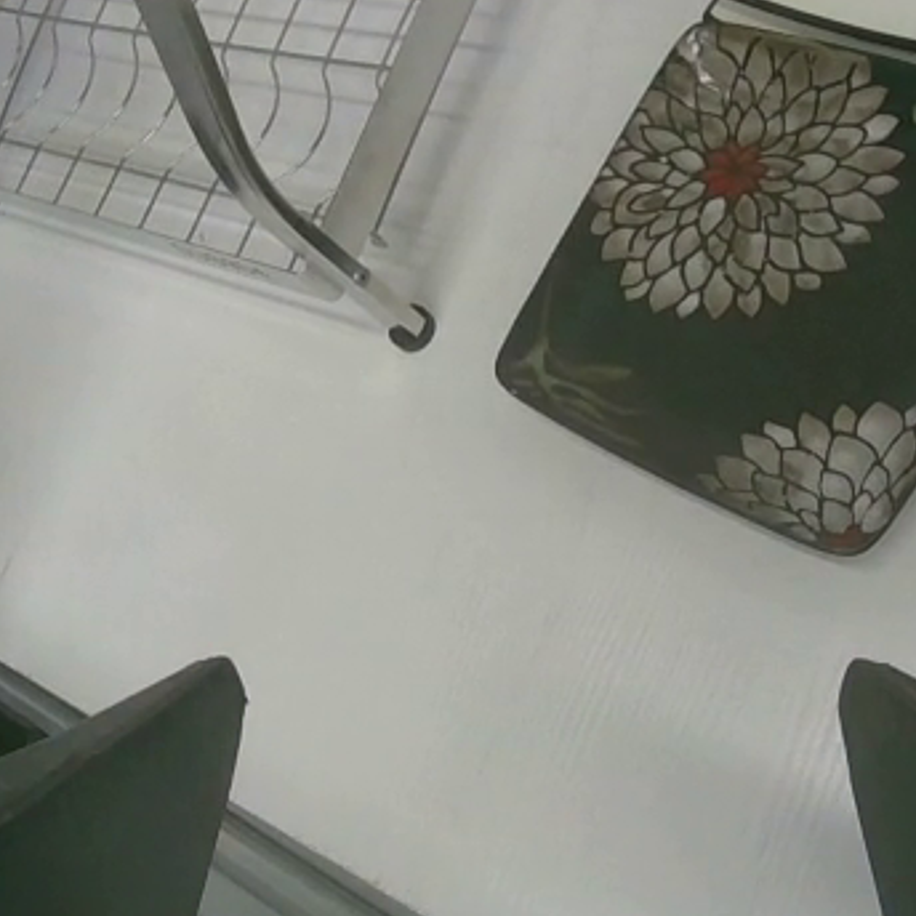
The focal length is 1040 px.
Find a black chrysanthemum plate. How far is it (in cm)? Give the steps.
Location: (800, 262)
Edge pixels: (677, 484), (910, 65)
Size in the image = √((910 - 677)² + (484 - 65)²) = 479 px
Actual size ≈ 19.5 cm
Depth = focal length × actual size / size in the image = 1040 × 19.5 / 479 = 42.3 cm
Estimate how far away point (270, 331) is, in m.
0.56
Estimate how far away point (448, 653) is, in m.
0.47
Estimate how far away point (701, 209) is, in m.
0.46
